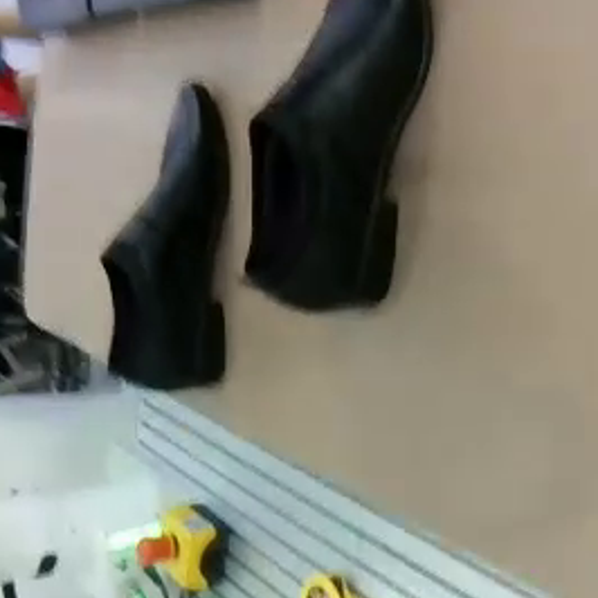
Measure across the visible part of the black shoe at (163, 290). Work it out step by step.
True size ≈ 22.8 cm
Endpoints: (161, 387), (167, 136)
Apparent size = √((167 − 161)² + (387 − 136)²) = 251 px
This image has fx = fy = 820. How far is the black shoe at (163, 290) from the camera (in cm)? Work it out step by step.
Distance = focal length × true size ÷ apparent size = 820 × 22.8 ÷ 251 = 74.5 cm
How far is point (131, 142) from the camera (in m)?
0.835
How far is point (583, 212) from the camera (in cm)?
41.7
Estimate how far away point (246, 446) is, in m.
0.945
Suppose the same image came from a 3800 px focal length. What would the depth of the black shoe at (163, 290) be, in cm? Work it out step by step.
Distance = focal length × true size ÷ apparent size = 3800 × 22.8 ÷ 251 = 345.2 cm
